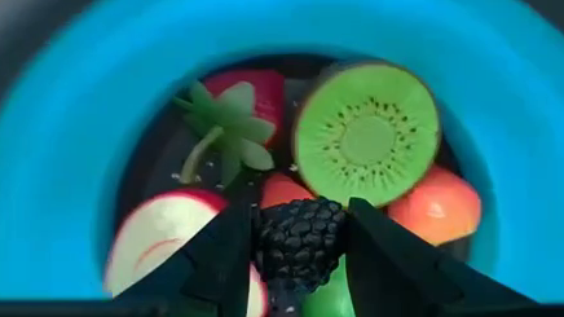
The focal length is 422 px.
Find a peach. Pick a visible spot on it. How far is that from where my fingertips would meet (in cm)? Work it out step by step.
Where the fingertips would meet: pixel (299, 215), depth ≈ 10.9 cm
Peach: pixel (439, 201), depth ≈ 14.4 cm
Ahead = object depth − fingertip depth = 14.4 − 10.9 = 3.5 cm
Right of the fingertips ≈ 5.1 cm
Down from the fingertips ≈ 0.1 cm
Total distance = √(ahead² + right² + down²) = √(3.5² + 5.1² + 0.1²) = 6.2 cm
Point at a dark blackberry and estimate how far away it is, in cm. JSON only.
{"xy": [299, 251], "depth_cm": 9.8}
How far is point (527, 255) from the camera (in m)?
0.14
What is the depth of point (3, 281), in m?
0.12
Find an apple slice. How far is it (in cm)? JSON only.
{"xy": [164, 241], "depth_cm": 14.3}
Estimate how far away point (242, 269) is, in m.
0.08
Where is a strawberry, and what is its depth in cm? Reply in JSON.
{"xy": [230, 104], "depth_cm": 13.8}
